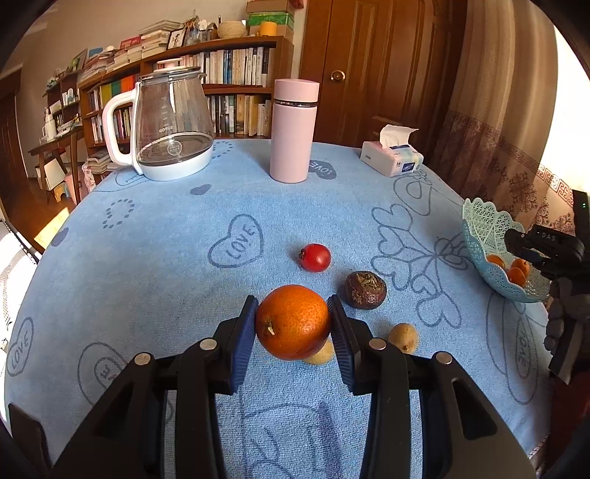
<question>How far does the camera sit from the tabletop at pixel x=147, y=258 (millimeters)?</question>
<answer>I'd estimate 208 mm.</answer>
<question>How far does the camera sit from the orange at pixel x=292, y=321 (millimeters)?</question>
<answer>I'd estimate 96 mm.</answer>
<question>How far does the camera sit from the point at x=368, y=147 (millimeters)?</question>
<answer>I'd estimate 441 mm.</answer>
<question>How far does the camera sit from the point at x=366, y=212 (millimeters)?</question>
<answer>I'd estimate 314 mm.</answer>
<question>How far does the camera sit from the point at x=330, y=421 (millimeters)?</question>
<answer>I'd estimate 123 mm.</answer>
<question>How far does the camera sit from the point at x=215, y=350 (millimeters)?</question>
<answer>I'd estimate 71 mm.</answer>
